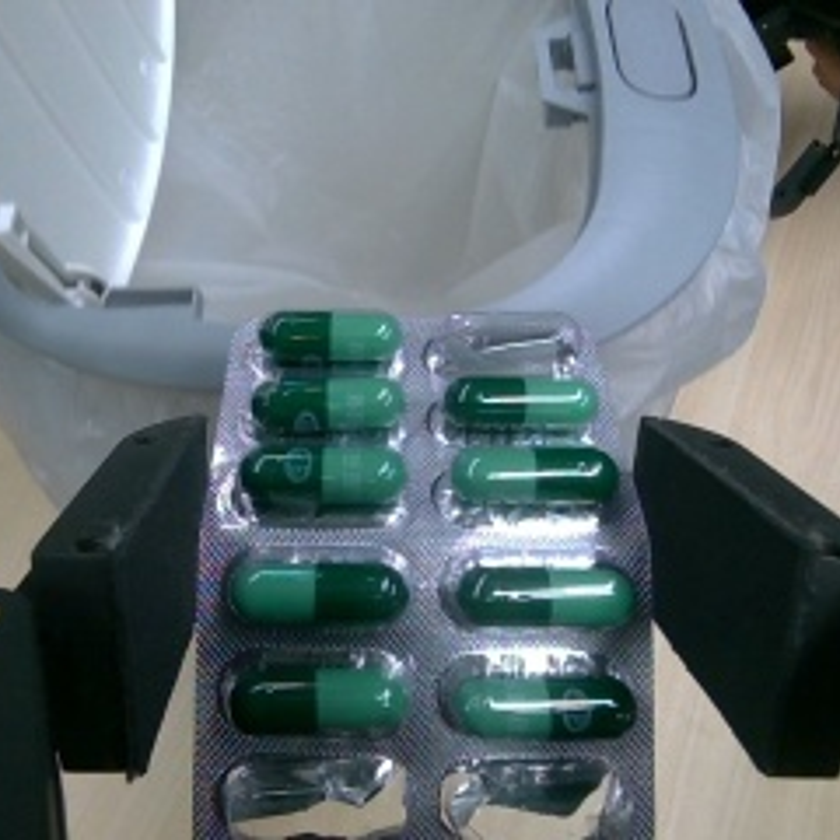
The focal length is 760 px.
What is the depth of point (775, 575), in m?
0.070
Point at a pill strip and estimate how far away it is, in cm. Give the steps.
Location: (418, 561)
Edge pixels: (197, 577), (649, 577)
Size in the image = 649 - 197 = 452 px
Real size: about 5.1 cm
Depth = focal length * real size / size in the image = 760 * 5.1 / 452 = 8.6 cm
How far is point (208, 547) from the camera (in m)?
0.087
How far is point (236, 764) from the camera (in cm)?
7.9
